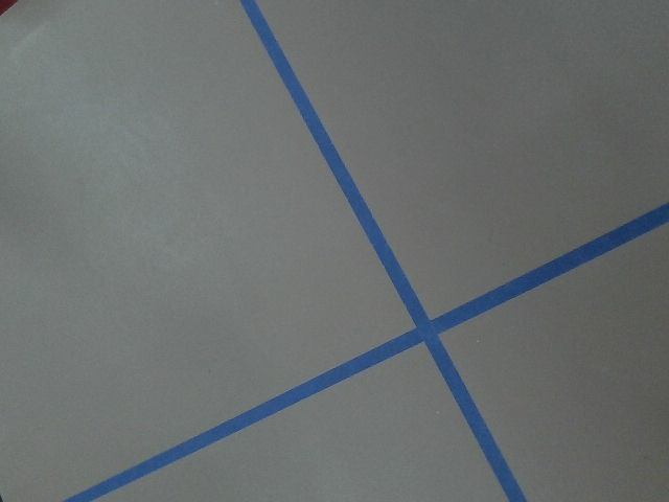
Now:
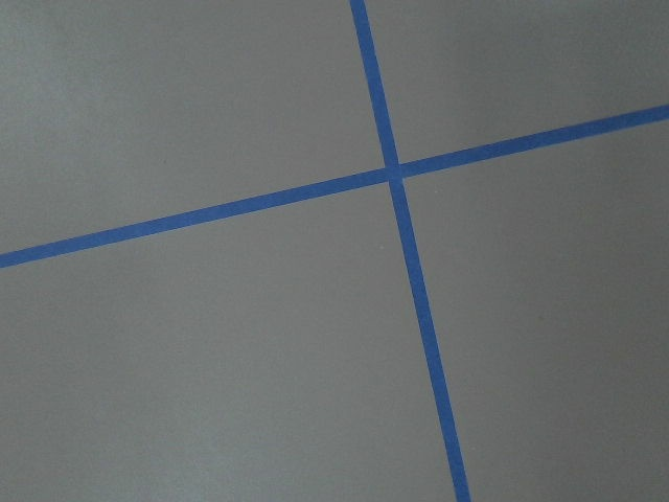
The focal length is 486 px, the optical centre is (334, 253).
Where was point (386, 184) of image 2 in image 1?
[423, 344]
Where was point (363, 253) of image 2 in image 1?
[419, 421]
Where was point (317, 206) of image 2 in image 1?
[359, 382]
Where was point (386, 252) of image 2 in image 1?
[443, 416]
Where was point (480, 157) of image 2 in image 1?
[514, 293]
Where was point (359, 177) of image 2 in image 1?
[392, 343]
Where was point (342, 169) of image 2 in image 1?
[373, 340]
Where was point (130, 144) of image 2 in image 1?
[177, 361]
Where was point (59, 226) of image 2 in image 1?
[138, 449]
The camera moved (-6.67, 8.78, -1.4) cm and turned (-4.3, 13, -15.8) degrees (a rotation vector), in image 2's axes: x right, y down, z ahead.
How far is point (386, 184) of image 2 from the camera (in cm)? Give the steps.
Same point in image 1: (423, 344)
Lens distortion: small
Corrected for the turn = (423, 344) rotated by (4.3, -13, 15.8) degrees = (290, 312)
Disparity in y = 312 − 184 = 128 px
Pixels from centre = 312 − 253 = 59 px
Depth = (focal length × move down − pixels from centre × move ahead) / disparity = (486 × 8.78 − 59 × (-1.4)) / 128 = (4267.08 − (-82.6)) / 128 = 4349.68 / 128 = 34.0 cm
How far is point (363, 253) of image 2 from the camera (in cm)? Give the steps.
Same point in image 1: (419, 421)
Lens distortion: small
Corrected for the turn = (419, 421) rotated by (4.3, -13, 15.8) degrees = (266, 382)
Disparity in y = 382 − 253 = 129 px
Pixels from centre = 382 − 253 = 129 px
Depth = (focal length × move down − pixels from centre × move ahead) / disparity = (486 × 8.78 − 129 × (-1.4)) / 129 = (4267.08 − (-180.6)) / 129 = 4447.68 / 129 = 34.5 cm
